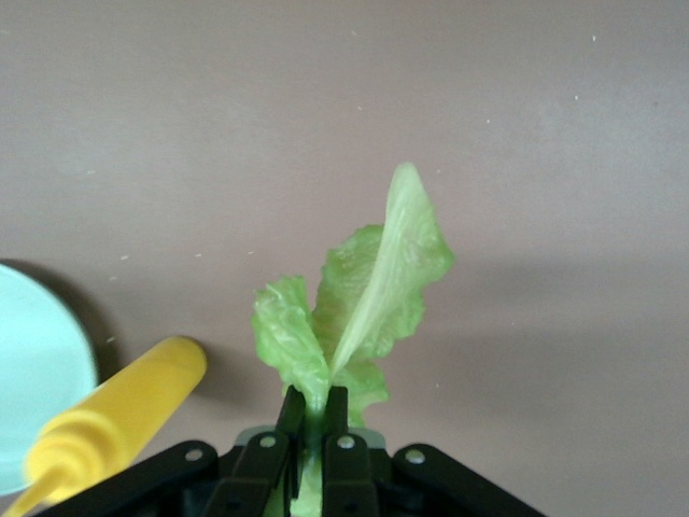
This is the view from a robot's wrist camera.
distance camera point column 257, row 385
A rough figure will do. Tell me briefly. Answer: Looking through the camera, point column 257, row 385 is about 36 cm away.
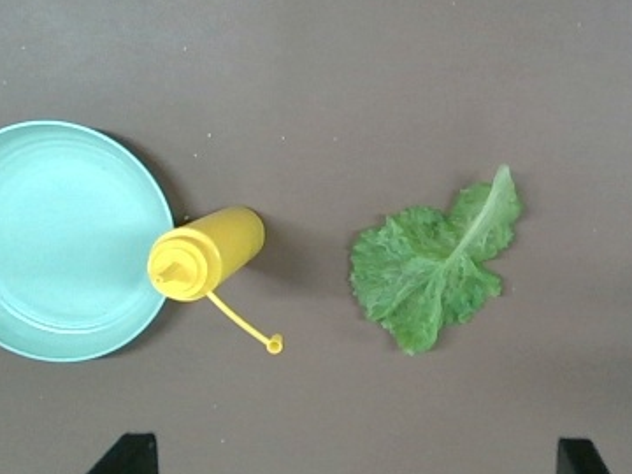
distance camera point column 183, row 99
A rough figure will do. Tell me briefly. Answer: Looking through the camera, point column 183, row 99 is about 57 cm away.
